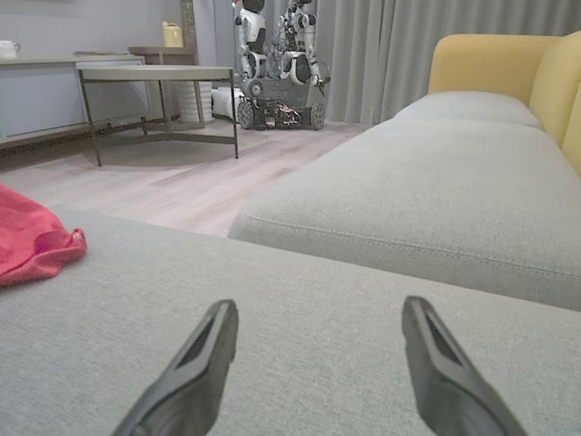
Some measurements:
(1) How far does the spot at pixel (422,192) lie from the point of view of this shot?
[1] 1.3 metres
[2] 0.6 metres
Solution: [2]
(2) Could you tell me how far apart the spot at pixel (422,192) and the spot at pixel (107,181) really are?
[1] 1.7 metres
[2] 0.6 metres
[3] 1.0 metres
[4] 3.0 metres
Solution: [1]
(3) How far does the camera sit from the spot at pixel (420,318)? A rough figure will do.
Solution: 0.1 metres
(4) Measure how far the spot at pixel (420,318) and the spot at pixel (94,17) are from each other.
[1] 3.3 metres
[2] 1.8 metres
[3] 6.0 metres
[4] 10.8 metres
Solution: [1]
